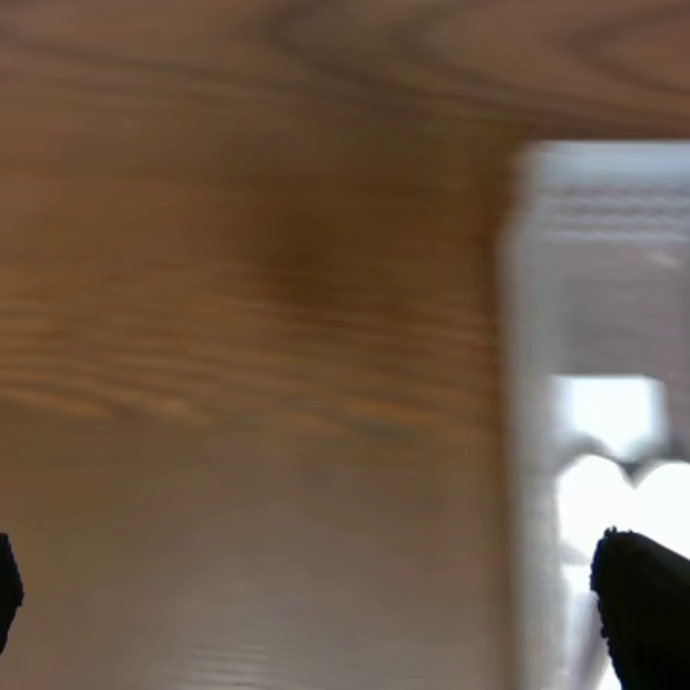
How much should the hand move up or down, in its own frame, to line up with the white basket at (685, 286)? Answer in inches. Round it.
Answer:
You'd move 2 in down.
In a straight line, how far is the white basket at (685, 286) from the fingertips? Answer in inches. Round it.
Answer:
Close to 14 in.
